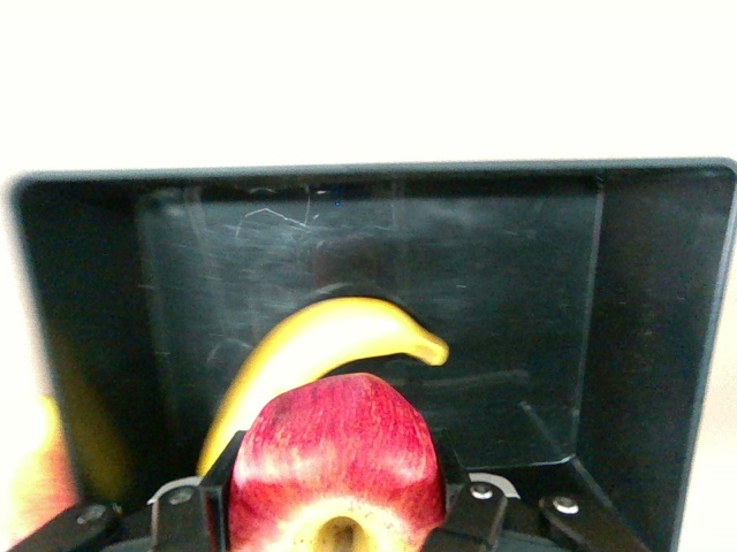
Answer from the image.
the red apple seen at (336, 460) depth:
4.7 in
3D distance between the red apple seen at (336, 460) and the box floor seen at (495, 299):
8.5 in
closer: the point at (83, 477) or the box floor seen at (495, 299):
the point at (83, 477)
the point at (678, 56) range from camera:
11.0 in
